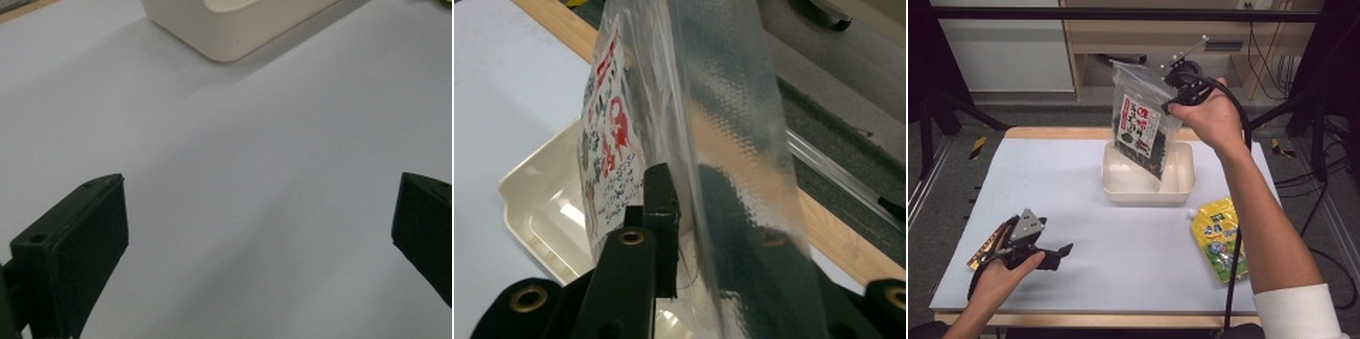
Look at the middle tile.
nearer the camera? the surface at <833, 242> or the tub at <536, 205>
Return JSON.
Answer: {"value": "tub at <536, 205>"}
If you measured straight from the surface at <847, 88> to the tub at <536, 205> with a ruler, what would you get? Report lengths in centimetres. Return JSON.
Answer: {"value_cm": 148.6}
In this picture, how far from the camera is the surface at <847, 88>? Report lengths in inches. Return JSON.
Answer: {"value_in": 56.7}
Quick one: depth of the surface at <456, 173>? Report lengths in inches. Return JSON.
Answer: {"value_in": 13.7}
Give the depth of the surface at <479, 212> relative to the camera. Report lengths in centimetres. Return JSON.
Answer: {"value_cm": 33.7}
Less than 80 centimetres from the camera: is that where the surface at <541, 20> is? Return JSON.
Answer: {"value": true}
